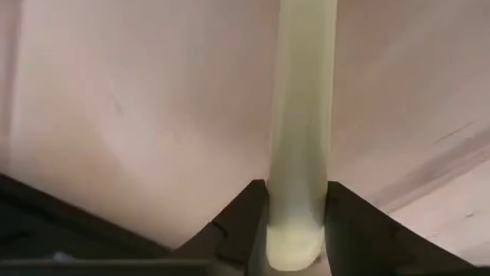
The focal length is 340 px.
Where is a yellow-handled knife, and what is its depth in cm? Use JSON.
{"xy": [303, 82], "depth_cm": 8.2}
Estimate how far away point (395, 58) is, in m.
0.090
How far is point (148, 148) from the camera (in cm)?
13.3
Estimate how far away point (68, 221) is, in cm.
17.7
